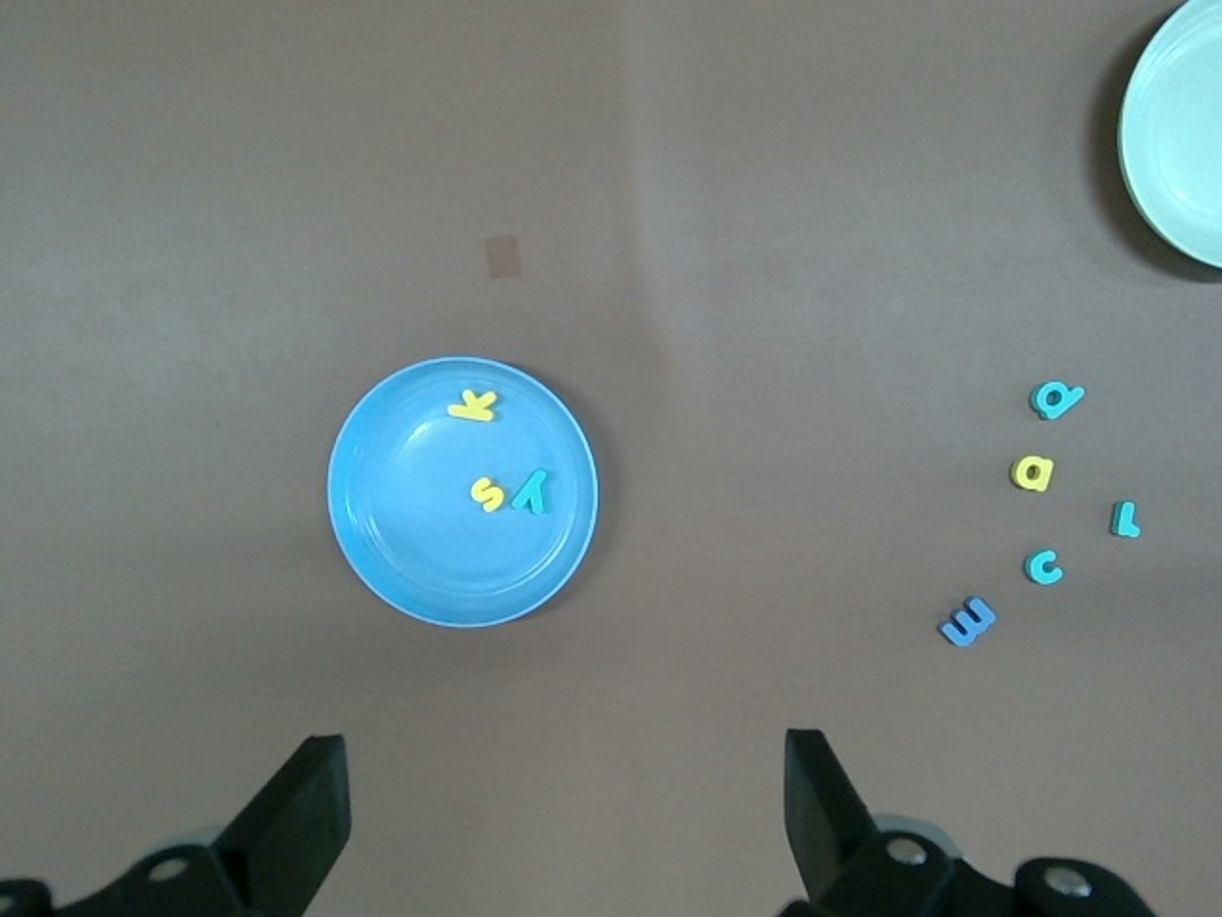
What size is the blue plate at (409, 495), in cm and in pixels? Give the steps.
Real span ≈ 19.8 cm
Opposite edges: (463, 358), (463, 625)
Apparent span = 625 - 358 = 267 px
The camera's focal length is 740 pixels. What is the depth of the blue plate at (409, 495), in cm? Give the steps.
Distance from the camera = focal length * real span / apparent span = 740 * 19.8 / 267 = 54.9 cm
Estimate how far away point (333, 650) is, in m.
0.58
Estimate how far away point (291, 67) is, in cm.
53.2
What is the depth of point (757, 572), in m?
0.56
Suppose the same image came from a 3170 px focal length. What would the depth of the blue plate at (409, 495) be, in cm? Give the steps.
Distance from the camera = focal length * real span / apparent span = 3170 * 19.8 / 267 = 235.1 cm
